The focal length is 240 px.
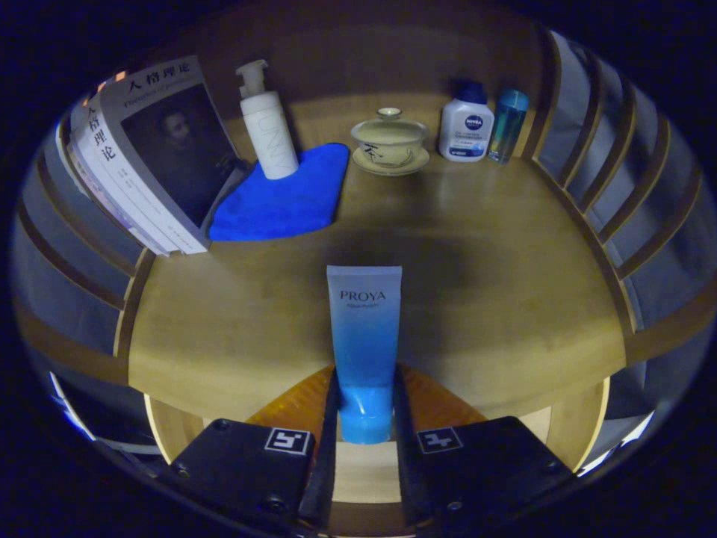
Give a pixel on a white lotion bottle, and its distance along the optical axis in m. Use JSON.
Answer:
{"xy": [466, 125], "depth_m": 0.215}

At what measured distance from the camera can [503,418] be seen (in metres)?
0.06

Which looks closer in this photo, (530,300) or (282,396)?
(282,396)

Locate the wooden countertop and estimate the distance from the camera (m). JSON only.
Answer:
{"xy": [482, 299], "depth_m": 0.165}

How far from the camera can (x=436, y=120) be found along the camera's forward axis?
0.24 meters

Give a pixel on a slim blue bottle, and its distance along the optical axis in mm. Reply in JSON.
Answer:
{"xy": [508, 125], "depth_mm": 209}

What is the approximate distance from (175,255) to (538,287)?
1.248ft

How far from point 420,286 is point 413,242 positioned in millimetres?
48

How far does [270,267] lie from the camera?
0.655 feet

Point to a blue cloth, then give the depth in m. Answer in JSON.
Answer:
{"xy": [284, 198], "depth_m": 0.230}

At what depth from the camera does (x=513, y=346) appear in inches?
5.55

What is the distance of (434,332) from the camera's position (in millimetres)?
156

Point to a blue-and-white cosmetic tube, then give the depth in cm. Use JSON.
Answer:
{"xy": [364, 329], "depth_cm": 11.5}

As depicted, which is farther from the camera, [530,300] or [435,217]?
[435,217]

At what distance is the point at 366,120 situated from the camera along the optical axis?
24.7 cm

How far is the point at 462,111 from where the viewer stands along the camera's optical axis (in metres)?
0.20

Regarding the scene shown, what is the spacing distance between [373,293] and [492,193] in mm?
218

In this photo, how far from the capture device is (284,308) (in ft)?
0.58

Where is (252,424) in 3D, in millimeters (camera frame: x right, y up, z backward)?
(-41, -67, -65)

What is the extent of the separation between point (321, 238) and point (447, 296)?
0.12 meters

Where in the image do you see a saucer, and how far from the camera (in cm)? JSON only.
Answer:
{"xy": [390, 170], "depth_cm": 24.6}

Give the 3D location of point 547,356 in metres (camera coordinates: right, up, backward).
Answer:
(0.145, -0.078, -0.130)

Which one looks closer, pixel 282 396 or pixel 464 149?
pixel 282 396
